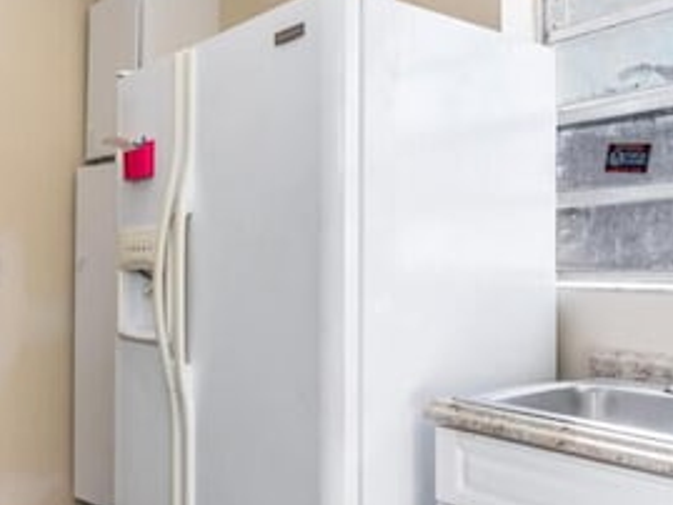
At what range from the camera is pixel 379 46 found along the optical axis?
158cm

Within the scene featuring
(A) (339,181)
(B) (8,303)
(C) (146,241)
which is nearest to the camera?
(A) (339,181)

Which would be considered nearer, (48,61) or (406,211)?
(406,211)

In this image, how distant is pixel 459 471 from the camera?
5.11ft

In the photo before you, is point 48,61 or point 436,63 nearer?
point 436,63

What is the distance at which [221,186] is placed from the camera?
5.78ft

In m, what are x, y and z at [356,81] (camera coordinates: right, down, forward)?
(0.03, -0.34, 1.54)

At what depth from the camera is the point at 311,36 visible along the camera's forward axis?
1.56m

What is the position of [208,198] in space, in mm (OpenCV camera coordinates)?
(-316, -131, 1796)

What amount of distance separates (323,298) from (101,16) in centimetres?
225

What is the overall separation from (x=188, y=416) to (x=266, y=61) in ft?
2.86

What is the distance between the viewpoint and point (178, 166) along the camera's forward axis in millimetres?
1836

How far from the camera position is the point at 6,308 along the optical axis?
2.99 m

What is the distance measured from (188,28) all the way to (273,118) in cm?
172

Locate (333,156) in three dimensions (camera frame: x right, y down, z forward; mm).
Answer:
(-17, -190, 1520)

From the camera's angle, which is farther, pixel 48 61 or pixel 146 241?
pixel 48 61

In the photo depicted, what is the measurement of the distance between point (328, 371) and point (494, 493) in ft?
1.22

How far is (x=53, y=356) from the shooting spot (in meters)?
3.14

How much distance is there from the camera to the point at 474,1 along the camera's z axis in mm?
2349

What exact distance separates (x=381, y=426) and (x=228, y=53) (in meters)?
0.90

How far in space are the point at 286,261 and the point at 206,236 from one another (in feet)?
0.96

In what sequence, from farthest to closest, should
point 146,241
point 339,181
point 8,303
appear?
1. point 8,303
2. point 146,241
3. point 339,181

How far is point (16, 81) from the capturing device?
9.97 feet
